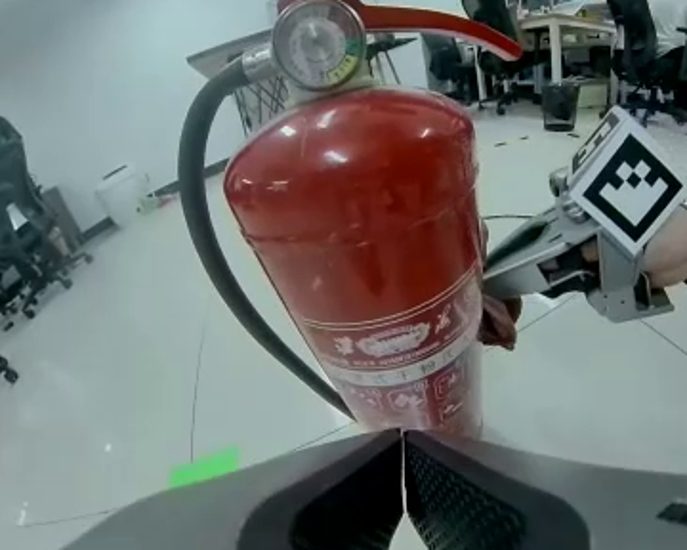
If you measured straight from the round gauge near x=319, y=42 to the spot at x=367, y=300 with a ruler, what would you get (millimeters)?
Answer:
106
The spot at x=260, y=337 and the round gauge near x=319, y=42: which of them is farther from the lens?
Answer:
spot at x=260, y=337
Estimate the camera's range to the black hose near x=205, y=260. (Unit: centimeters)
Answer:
17.5
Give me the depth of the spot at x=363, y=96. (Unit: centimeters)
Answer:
10.4
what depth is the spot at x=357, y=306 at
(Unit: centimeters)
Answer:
12.6
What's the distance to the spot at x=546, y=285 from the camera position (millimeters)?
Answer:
190
